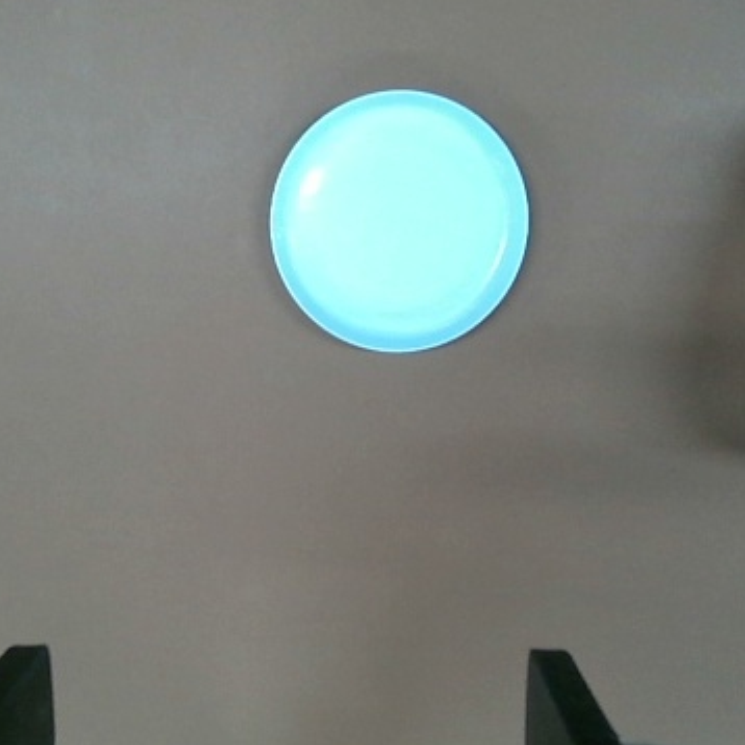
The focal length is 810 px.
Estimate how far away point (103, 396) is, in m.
0.639
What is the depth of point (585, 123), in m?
0.578
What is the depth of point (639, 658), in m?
0.657
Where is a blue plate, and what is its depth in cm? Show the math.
Location: (400, 198)
Opposite edges: (399, 90), (399, 350)
Size in the image = 350 - 90 = 260 px
Real size ≈ 18.6 cm
Depth = focal length * real size / size in the image = 810 * 18.6 / 260 = 57.9 cm
